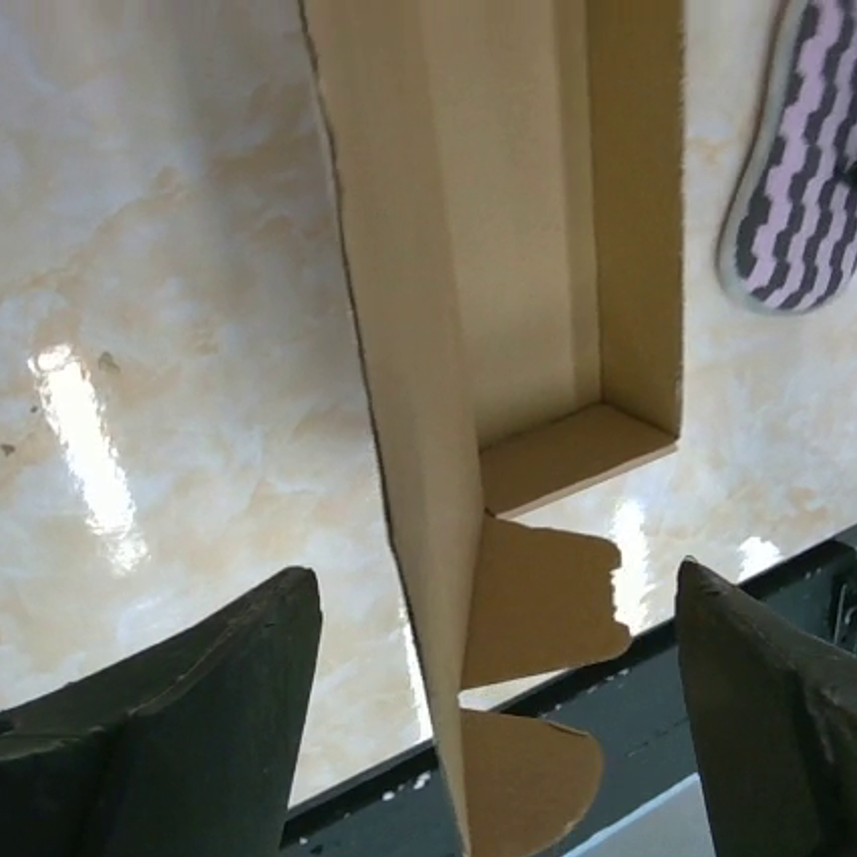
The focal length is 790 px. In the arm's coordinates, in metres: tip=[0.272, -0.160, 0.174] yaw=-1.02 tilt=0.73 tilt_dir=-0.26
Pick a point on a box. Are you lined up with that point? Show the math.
Box: pixel (507, 131)
Where the gripper would land if lowered vertically: (251, 392)
Error right in the image ~ 0.105 m
Error up in the image ~ 0.085 m
Image right, in the arm's axes = (cos(yaw), sin(yaw)) = (cos(-1.02), sin(-1.02)) = (0.523, -0.852)
Image up, in the arm's axes = (-sin(yaw), cos(yaw)) = (0.852, 0.523)
Move = error right * image right + error up * image up = 0.105 * (0.523, -0.852) + 0.085 * (0.852, 0.523) = (0.127, -0.045) m
New position = tip + move = (0.272, -0.160) + (0.127, -0.045) = (0.399, -0.205) m
Length of the move = sqrt(0.127**2 + (-0.045)**2) = 0.135 m
Lined up (within 0.02 m)? 0.135 >= 0.02, so no
